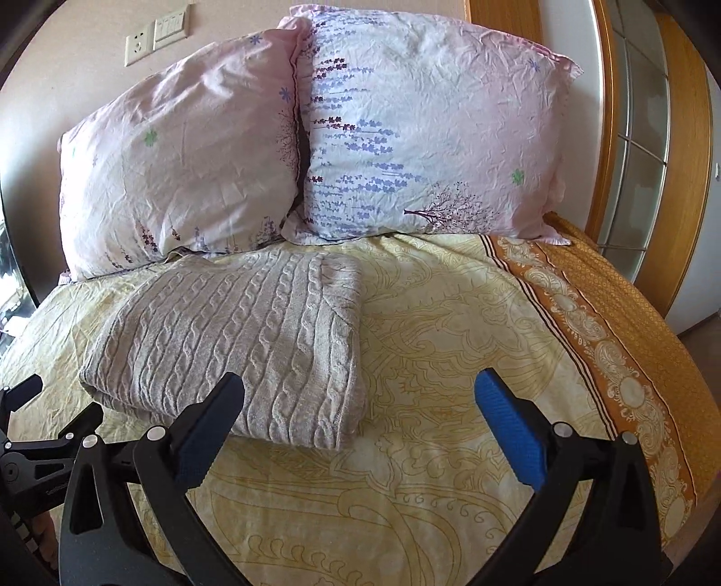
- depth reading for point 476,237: 0.38 m
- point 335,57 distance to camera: 0.28 m
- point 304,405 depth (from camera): 0.14 m
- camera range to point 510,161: 0.31 m
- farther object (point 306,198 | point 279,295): point 306,198
